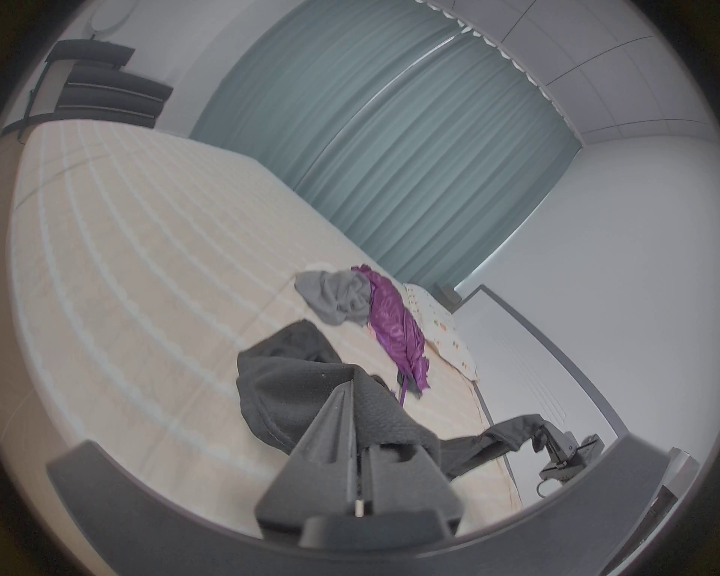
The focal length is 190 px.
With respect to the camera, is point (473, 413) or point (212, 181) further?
point (473, 413)

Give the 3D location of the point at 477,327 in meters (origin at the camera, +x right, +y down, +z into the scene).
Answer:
(0.758, 0.255, 1.114)

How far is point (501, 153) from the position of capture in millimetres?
1234

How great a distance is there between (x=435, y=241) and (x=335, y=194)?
94.7 centimetres

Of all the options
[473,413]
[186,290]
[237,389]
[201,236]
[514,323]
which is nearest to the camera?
[237,389]

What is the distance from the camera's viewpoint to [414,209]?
1527mm

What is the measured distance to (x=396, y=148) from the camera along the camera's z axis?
1359 millimetres

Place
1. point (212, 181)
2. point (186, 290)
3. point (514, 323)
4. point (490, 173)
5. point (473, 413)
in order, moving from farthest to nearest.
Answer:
point (490, 173) > point (514, 323) > point (473, 413) > point (212, 181) > point (186, 290)

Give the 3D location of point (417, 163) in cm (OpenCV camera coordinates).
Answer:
(47.4, -101.3, 138.5)

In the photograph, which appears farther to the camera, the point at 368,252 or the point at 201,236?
the point at 368,252

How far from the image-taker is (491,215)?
1455 mm

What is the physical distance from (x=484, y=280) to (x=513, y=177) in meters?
0.985

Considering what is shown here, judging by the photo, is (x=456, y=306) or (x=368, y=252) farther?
(x=368, y=252)

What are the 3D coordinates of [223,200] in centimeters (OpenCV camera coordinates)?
(-42.3, -27.2, 50.0)

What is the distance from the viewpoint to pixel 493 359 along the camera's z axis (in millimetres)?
863

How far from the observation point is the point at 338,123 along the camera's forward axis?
132.1cm

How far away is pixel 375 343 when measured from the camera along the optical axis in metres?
0.552

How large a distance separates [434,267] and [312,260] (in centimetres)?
134.3

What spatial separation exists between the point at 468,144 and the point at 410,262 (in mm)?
1157

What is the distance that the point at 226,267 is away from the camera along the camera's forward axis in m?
0.343

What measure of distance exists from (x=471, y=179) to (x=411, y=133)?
2.060 ft

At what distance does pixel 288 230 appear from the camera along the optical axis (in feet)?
2.287

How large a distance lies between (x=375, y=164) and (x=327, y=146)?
443 mm
